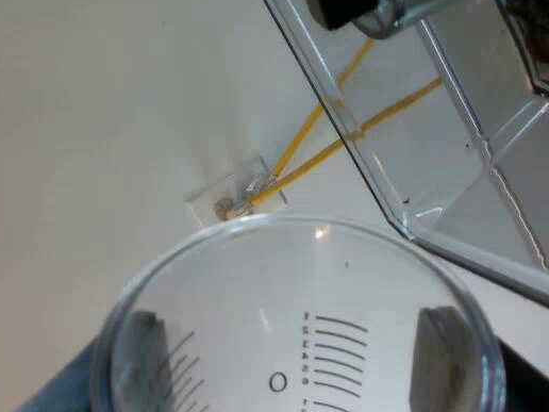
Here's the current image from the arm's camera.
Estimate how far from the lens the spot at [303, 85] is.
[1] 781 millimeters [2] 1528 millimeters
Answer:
1
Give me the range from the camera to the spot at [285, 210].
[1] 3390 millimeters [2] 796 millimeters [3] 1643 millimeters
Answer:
2
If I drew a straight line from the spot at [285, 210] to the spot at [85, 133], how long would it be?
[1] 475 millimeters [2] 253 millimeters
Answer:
2
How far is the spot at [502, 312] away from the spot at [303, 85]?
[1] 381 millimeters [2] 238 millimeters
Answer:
1
